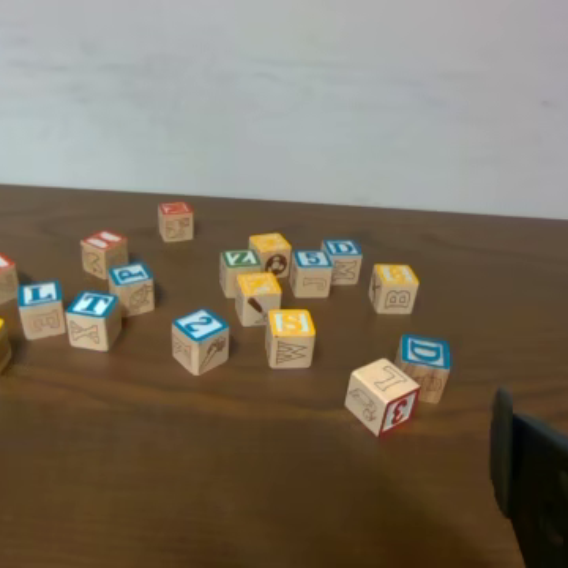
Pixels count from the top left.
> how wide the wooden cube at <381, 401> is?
4.3 cm
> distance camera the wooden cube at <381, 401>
30.0 cm
